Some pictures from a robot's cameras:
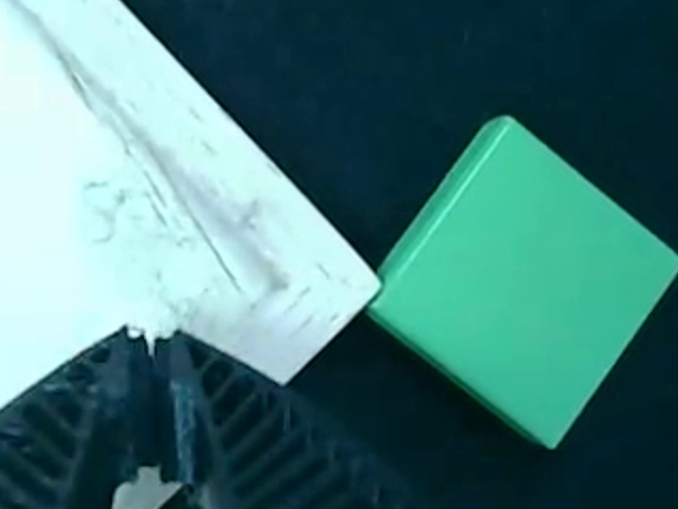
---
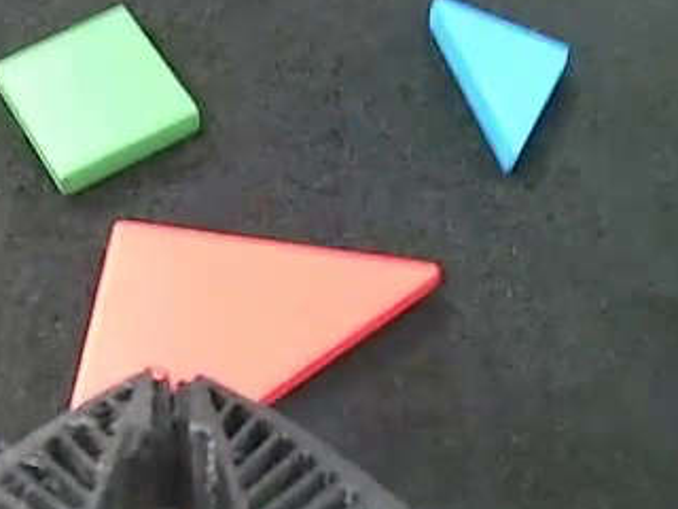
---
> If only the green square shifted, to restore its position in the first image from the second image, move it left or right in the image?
right
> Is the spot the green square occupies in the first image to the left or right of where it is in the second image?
right
